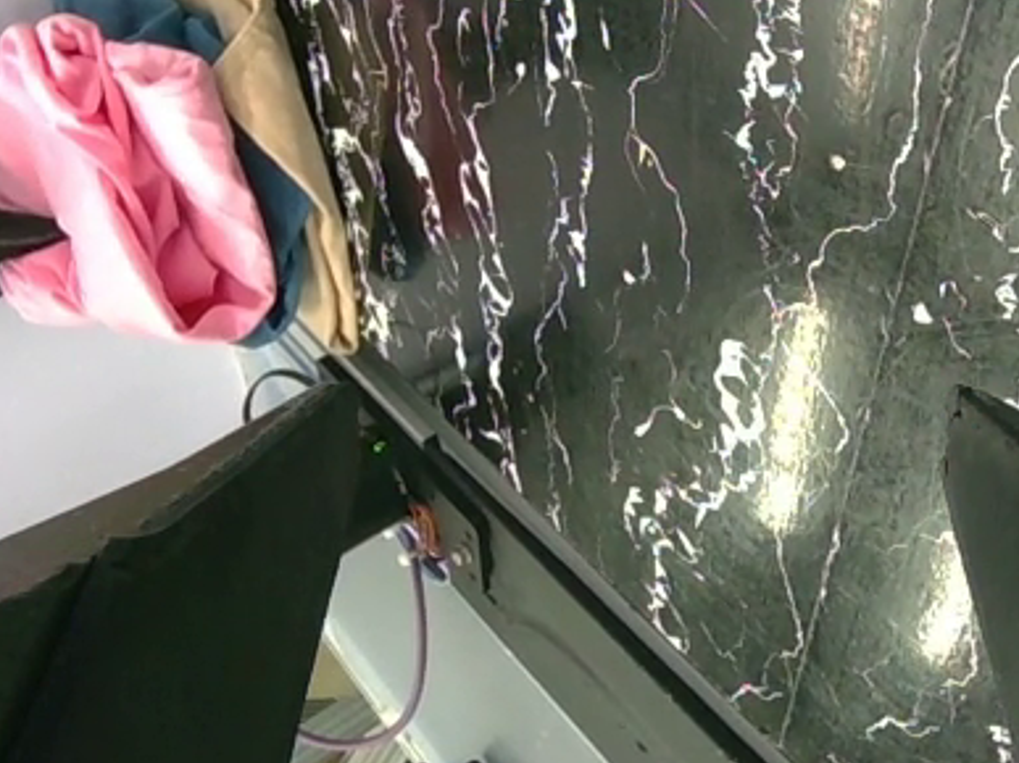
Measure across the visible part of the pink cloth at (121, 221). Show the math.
True span ≈ 17.6 cm
Edge pixels: (60, 17), (155, 335)
Span in the image = sqrt((155 - 60)^2 + (335 - 17)^2) = 332 px
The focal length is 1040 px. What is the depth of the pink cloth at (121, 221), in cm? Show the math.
Depth = focal length * true span / span in the image = 1040 * 17.6 / 332 = 55.1 cm
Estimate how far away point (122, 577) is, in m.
0.084
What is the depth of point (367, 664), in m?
1.034
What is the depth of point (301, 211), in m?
0.588
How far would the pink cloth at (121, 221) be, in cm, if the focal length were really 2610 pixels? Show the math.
Depth = focal length * true span / span in the image = 2610 * 17.6 / 332 = 138.4 cm
